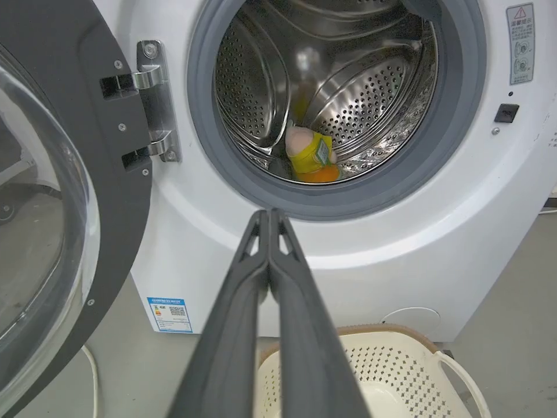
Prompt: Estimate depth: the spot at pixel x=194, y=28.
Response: 29.1 cm

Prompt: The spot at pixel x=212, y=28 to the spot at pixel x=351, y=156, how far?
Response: 51.3 cm

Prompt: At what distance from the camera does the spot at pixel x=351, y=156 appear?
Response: 72.9 cm

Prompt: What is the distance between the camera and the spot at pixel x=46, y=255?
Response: 25.9 cm

